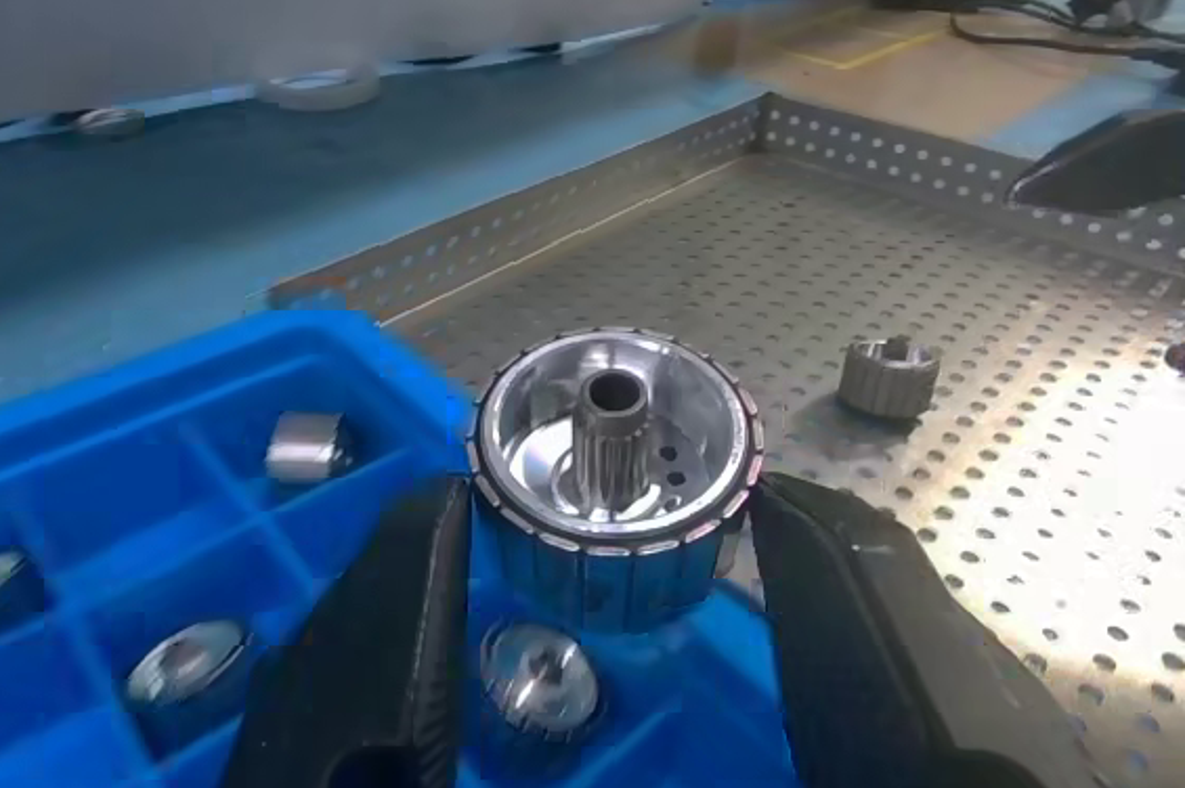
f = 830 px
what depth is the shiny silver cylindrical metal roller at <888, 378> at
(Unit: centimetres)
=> 32.2 cm
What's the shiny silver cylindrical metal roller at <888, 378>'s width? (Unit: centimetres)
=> 3.5 cm
